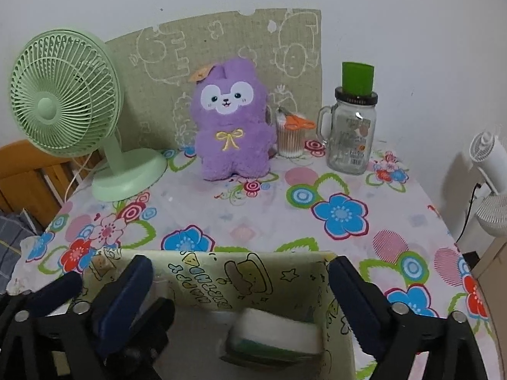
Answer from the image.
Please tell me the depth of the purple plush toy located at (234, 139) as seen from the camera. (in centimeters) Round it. Somewhere near 37 centimeters.
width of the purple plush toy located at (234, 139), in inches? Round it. Approximately 5 inches.
